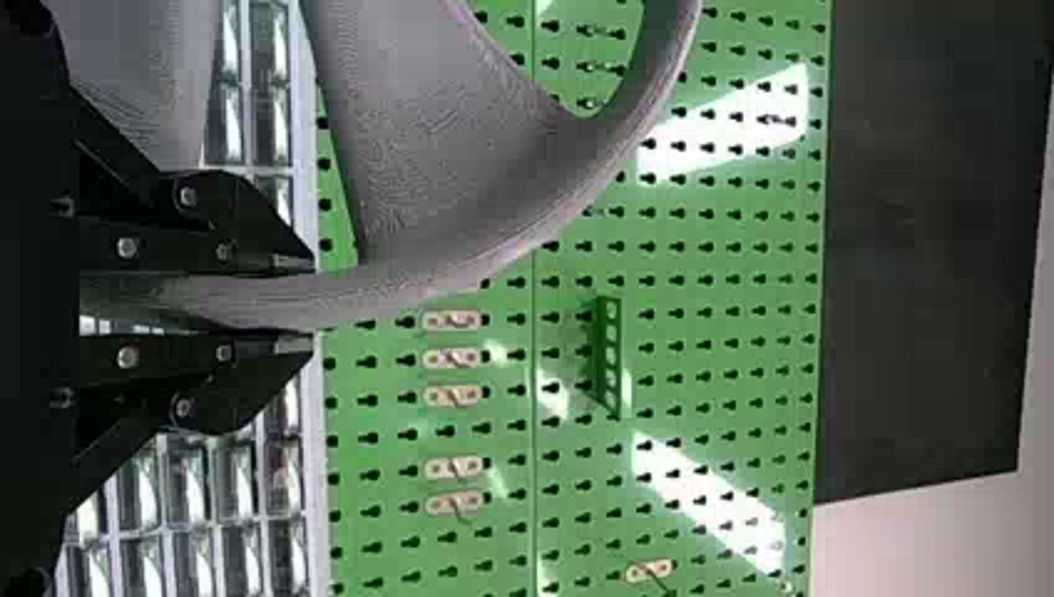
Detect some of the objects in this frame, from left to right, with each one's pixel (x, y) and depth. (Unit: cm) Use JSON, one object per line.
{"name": "green metal bracket", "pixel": [607, 344], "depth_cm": 72.4}
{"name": "green pegboard", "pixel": [627, 409], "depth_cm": 71.1}
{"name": "black panel", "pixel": [938, 133], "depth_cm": 99.6}

